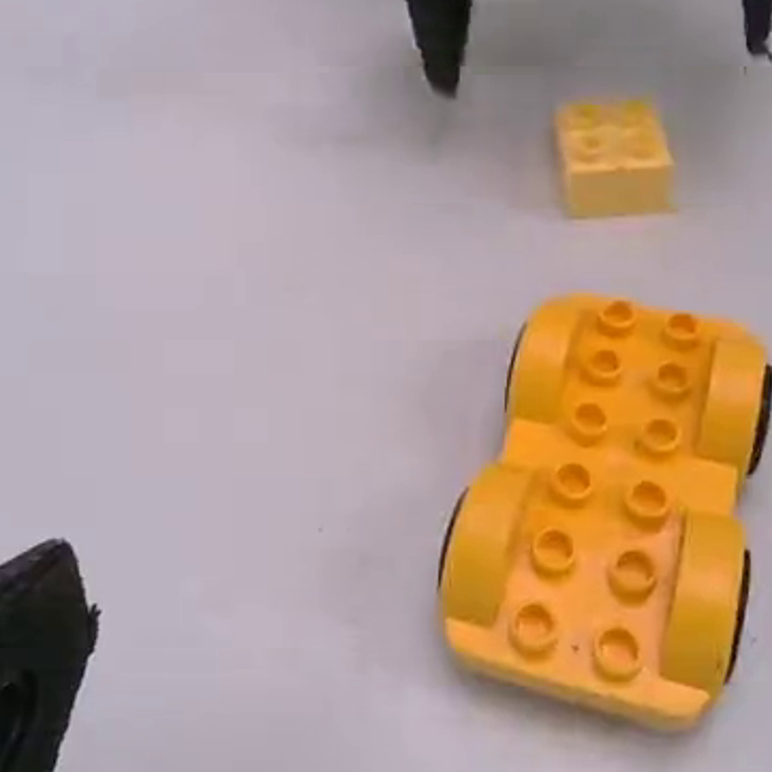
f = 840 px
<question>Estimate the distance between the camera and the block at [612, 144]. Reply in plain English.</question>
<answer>Around 10.4 inches.</answer>
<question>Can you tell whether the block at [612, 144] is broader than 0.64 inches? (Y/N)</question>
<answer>Y</answer>
